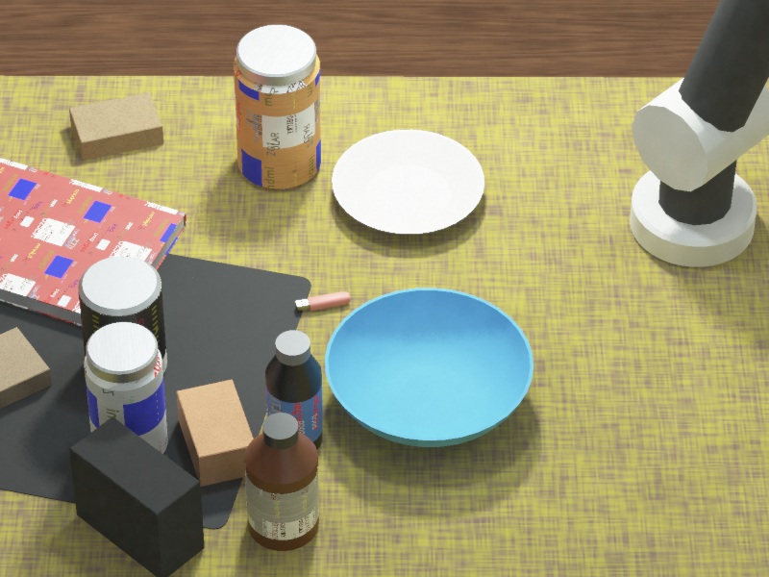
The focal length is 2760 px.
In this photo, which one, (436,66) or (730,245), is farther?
(436,66)

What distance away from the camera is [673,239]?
260.3 cm

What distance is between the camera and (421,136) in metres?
2.722

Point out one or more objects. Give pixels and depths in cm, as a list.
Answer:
- jar (127, 381): 235.4 cm
- box (116, 126): 272.1 cm

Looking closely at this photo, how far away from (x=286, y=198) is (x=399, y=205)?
0.110 m

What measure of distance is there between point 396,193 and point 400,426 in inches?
11.96

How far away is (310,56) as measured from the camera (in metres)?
2.607

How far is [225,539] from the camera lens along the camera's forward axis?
2386 mm

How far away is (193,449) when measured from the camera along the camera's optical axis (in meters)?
2.420

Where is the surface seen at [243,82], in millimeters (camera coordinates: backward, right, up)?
(-2610, -133, 195)

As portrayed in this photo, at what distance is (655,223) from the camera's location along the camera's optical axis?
261.5cm

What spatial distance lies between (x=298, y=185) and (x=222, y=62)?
1.305 metres

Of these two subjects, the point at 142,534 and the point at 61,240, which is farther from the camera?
the point at 61,240

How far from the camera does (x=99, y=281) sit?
8.035 feet

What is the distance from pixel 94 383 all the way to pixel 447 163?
0.506m

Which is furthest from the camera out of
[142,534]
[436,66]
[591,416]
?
[436,66]

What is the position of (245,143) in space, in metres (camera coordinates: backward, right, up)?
(-2.664, -0.134, 0.140)

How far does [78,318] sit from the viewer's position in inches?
100.74
